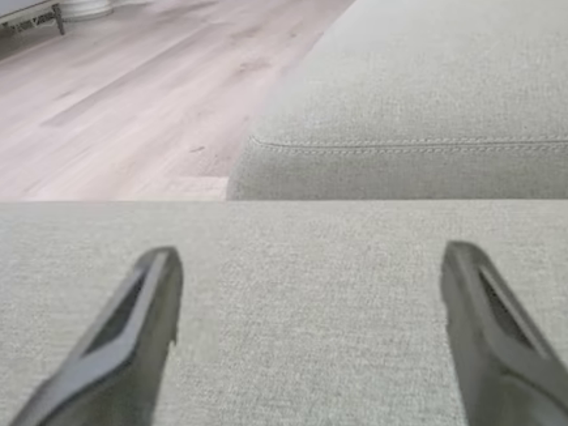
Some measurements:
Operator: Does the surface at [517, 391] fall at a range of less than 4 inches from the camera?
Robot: yes
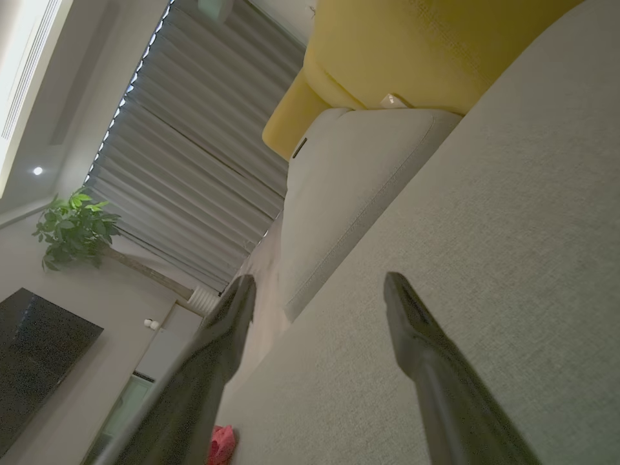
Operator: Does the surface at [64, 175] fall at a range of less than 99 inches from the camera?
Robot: no
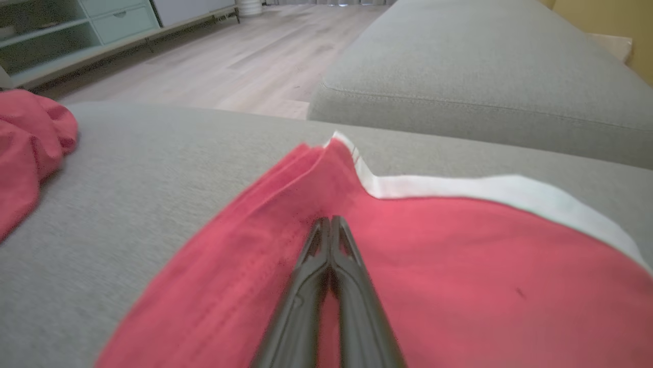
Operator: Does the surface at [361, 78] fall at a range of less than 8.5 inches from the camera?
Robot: no
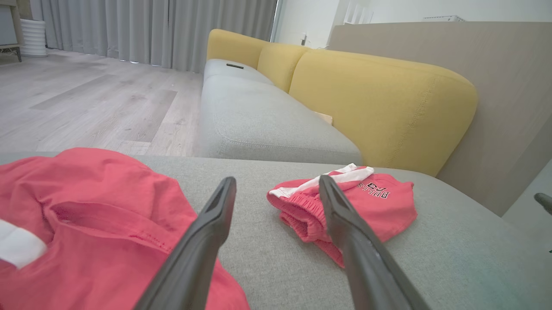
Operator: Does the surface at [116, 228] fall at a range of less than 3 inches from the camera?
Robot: no
